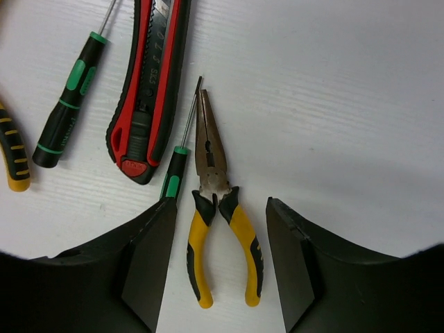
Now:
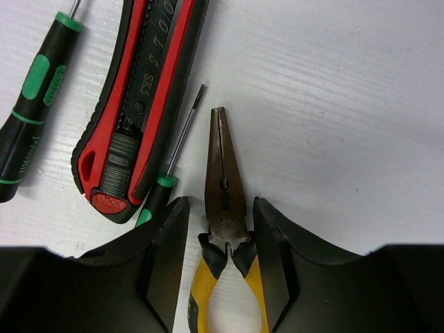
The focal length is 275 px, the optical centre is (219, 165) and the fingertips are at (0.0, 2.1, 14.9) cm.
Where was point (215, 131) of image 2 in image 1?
[200, 106]
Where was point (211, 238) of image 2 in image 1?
[202, 191]
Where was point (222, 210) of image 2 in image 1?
[208, 167]
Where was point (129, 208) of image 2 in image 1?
[149, 169]
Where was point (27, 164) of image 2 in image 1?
[67, 138]
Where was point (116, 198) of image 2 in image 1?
[139, 162]
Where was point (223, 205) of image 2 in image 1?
[209, 163]
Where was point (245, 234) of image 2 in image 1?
[227, 187]
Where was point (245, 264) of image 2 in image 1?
[229, 211]
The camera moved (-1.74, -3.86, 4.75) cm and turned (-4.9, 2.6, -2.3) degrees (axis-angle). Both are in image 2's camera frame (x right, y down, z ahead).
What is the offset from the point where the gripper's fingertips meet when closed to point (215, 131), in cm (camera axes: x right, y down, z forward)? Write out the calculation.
Match in image 1: (200, 106)
Lens distortion: small
Corrected for the turn = (200, 106) rotated by (4.9, -2.6, 2.3) degrees = (190, 80)
Shift in y = 80 - 131 = -51 px
Pixels from centre = 80 - 165 = -85 px
Depth = (focal length · move down - pixels from centre · move ahead) / shift = (275 · (-3.86) - (-85) · 4.75) / (-51) = (-1061.5 - (-403.75)) / (-51) = -657.75 / (-51) = 12.9 cm
Right of the camera = (x - centre x) · depth / focal length = (215 - 219) · 12.9 / 275 = -0.2 cm
Down from the camera = (y - centre y) · depth / focal length = (131 - 165) · 12.9 / 275 = -1.6 cm
From the fingertips = (right, down, depth) - fingertips = (-0.2, -1.6, 12.9) - (0.0, 2.1, 14.9) = (-0.2, -3.7, -2.0) cm
Would closing now pinch that exact spot? no
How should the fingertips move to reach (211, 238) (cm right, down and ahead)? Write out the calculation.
Match in image 1: (202, 191)
Lens distortion: small
Corrected for the turn = (202, 191) rotated by (4.9, -2.6, 2.3) degrees = (189, 167)
Shift in y = 167 - 238 = -71 px
Pixels from centre = 167 - 165 = 2 px
Depth = (focal length · move down - pixels from centre · move ahead) / shift = (275 · (-3.86) - 2 · 4.75) / (-71) = (-1061.5 - 9.5) / (-71) = -1071 / (-71) = 15.1 cm
Right of the camera = (x - centre x) · depth / focal length = (211 - 219) · 15.1 / 275 = -0.4 cm
Down from the camera = (y - centre y) · depth / focal length = (238 - 165) · 15.1 / 275 = 4.0 cm
From the fingertips = (right, down, depth) - fingertips = (-0.4, 4.0, 15.1) - (0.0, 2.1, 14.9) = (-0.4, 1.9, 0.2) cm
Would closing now pinch that exact spot? maybe
